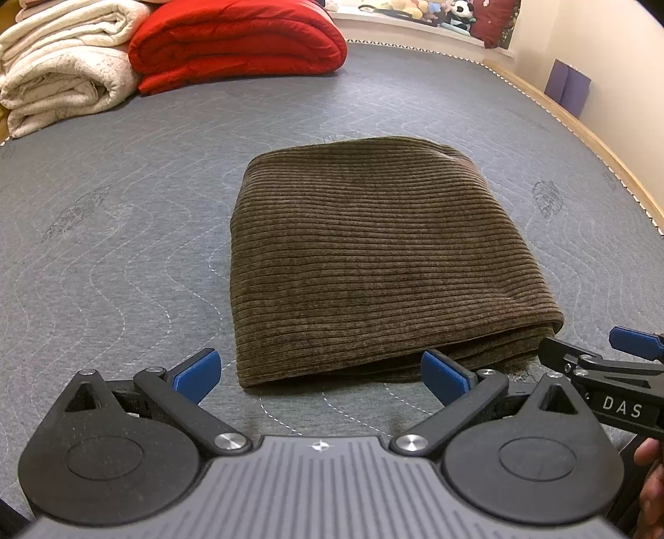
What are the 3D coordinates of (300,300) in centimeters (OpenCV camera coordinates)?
(-1.6, 1.5, 23.9)

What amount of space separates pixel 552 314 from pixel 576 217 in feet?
1.278

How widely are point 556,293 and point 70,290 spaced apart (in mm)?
610

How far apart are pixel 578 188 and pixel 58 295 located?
0.973 meters

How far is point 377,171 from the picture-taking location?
32.2 centimetres

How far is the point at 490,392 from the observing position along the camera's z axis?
0.082 meters

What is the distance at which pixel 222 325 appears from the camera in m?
0.286

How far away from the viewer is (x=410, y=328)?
23.3 cm

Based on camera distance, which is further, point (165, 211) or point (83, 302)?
point (165, 211)

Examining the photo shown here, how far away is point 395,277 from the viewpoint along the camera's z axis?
0.252 metres

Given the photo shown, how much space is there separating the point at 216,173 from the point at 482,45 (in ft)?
5.151

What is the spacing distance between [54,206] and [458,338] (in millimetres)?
600

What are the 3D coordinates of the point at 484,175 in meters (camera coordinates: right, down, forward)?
(0.289, -0.188, 0.486)

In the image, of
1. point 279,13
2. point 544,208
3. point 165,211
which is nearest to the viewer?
point 165,211

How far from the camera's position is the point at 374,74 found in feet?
2.540

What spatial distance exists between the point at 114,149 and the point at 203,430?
0.625 m

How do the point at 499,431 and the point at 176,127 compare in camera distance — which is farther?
the point at 176,127

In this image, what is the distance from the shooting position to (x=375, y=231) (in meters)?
0.274

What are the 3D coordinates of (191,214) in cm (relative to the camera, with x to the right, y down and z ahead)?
(-16.6, -8.5, 37.5)

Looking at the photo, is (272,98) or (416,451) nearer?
(416,451)

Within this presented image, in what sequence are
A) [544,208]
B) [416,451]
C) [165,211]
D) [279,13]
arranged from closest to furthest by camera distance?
[416,451], [165,211], [544,208], [279,13]

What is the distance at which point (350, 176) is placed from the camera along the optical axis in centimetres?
31.6

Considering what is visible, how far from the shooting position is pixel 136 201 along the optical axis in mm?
387
